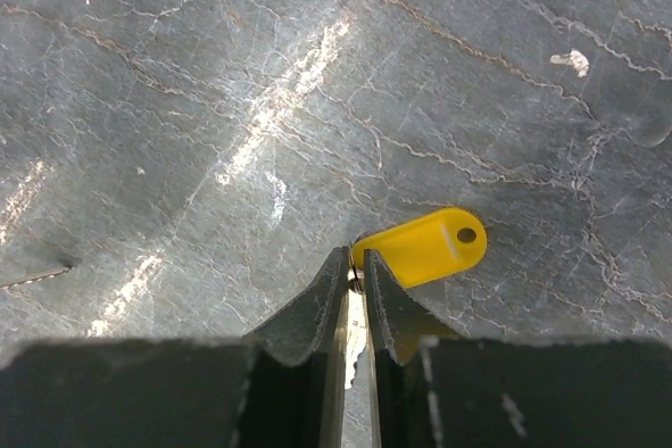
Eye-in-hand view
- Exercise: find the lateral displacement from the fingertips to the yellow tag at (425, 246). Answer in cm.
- 2.3 cm right
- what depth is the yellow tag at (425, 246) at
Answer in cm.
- 14.6 cm
